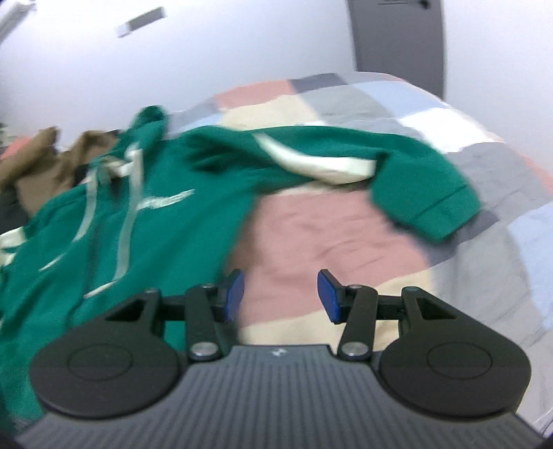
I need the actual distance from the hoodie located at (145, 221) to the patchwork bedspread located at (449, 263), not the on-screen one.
385 millimeters or so.

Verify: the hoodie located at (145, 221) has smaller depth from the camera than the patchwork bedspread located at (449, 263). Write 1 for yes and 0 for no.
0

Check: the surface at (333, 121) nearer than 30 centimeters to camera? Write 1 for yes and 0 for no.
0

